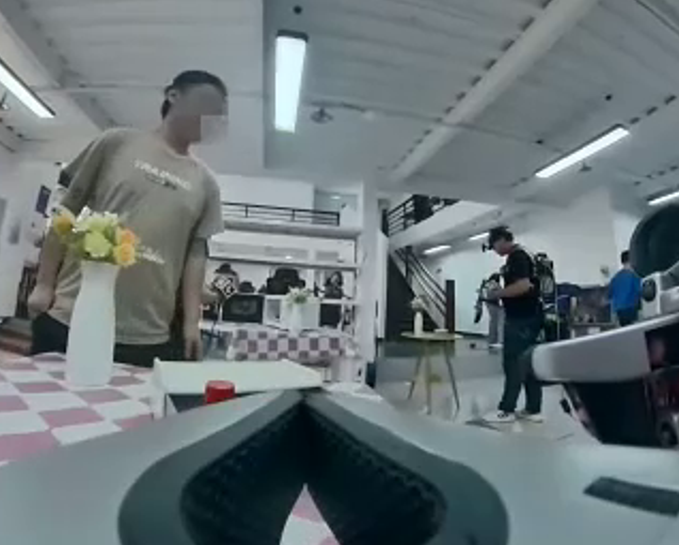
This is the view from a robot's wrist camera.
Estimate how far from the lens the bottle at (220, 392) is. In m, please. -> The distance between the lens and the bottle at (220, 392) is 0.319 m.
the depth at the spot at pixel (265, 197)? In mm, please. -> Along the camera's viewing axis, the spot at pixel (265, 197) is 4364 mm out.
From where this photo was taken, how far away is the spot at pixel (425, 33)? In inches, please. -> The camera sees the spot at pixel (425, 33) at a depth of 78.4 in.
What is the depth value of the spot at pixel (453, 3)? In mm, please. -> Looking through the camera, the spot at pixel (453, 3) is about 1687 mm away.
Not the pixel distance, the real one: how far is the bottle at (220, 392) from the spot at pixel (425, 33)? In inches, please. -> Measured in 3D, the distance from the bottle at (220, 392) to the spot at pixel (425, 33) is 104.3 in.
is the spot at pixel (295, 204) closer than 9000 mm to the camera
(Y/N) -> Y.
